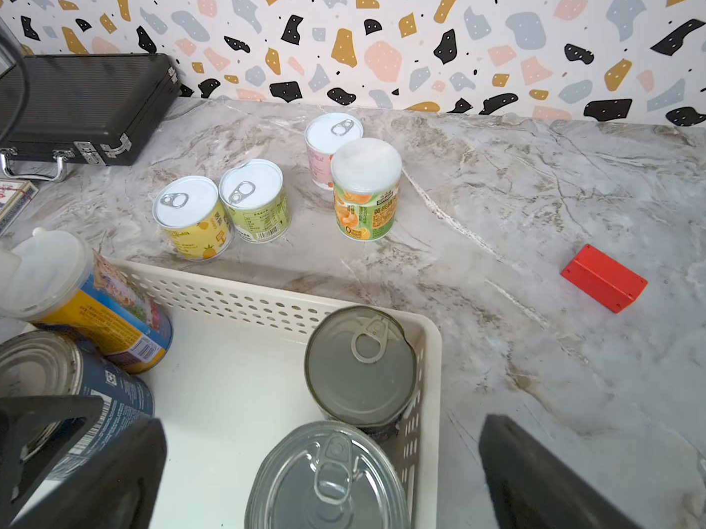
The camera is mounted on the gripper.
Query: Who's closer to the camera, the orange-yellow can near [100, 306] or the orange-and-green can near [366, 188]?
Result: The orange-yellow can
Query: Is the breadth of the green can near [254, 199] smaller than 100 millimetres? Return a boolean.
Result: True
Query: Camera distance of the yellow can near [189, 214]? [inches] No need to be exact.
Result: 15 inches
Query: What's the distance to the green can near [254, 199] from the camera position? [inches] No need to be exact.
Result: 15 inches
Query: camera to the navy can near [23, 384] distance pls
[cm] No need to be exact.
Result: 23 centimetres
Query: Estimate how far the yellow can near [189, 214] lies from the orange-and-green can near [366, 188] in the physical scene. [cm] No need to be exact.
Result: 20 centimetres
